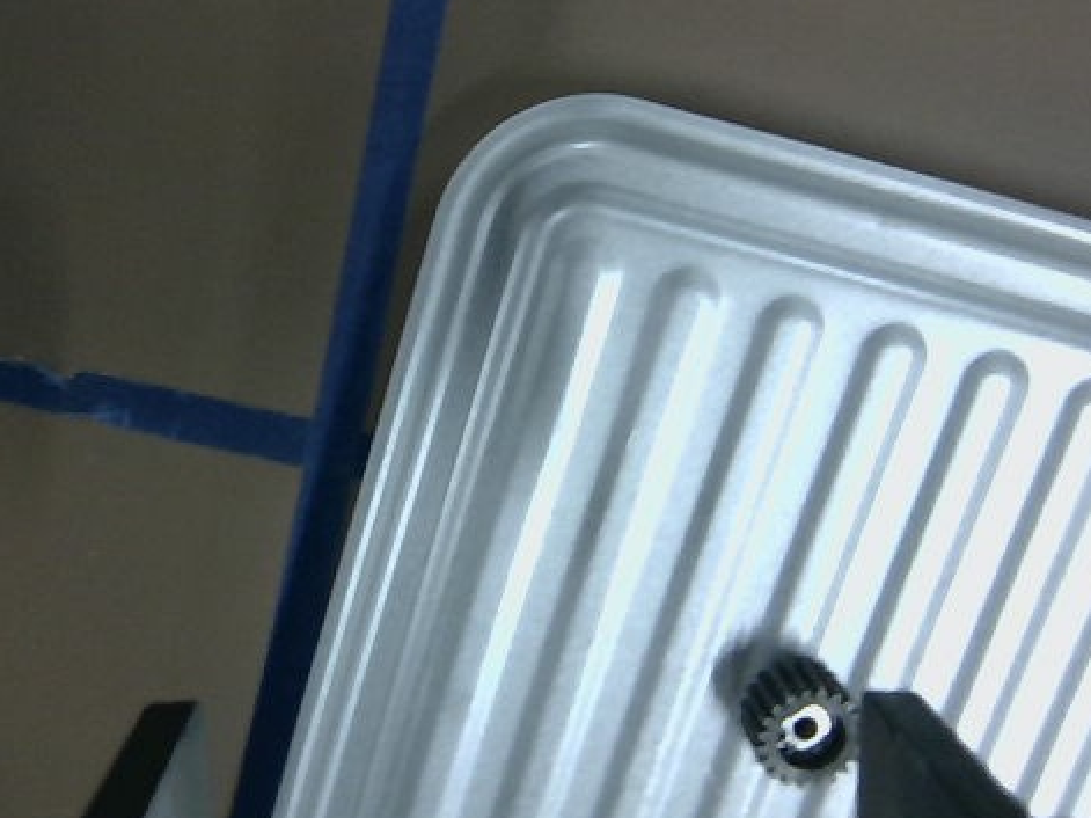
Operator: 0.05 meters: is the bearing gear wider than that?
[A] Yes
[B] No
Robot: B
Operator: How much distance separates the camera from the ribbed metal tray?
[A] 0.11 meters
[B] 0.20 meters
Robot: B
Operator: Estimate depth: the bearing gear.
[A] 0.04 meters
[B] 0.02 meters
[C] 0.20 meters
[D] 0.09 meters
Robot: C
